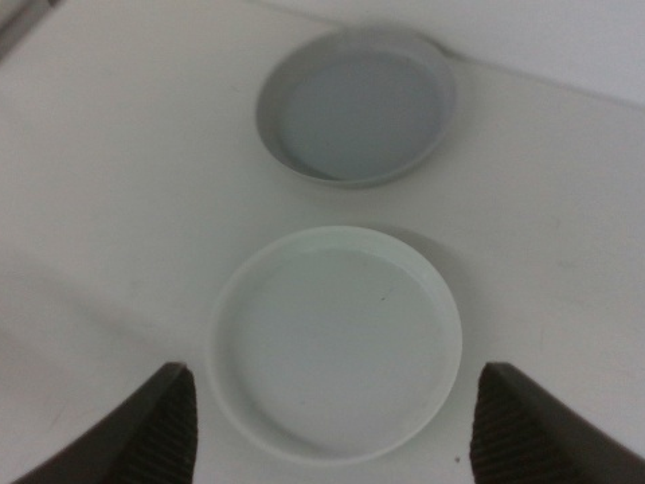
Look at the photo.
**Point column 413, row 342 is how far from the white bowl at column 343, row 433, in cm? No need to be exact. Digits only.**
8

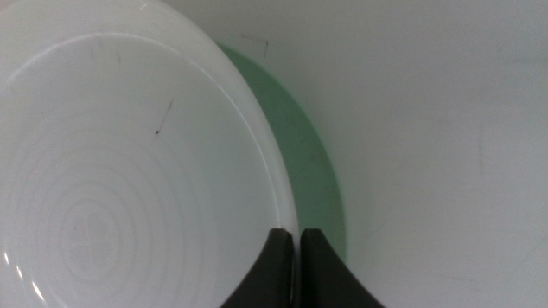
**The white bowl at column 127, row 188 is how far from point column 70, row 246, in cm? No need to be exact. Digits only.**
3

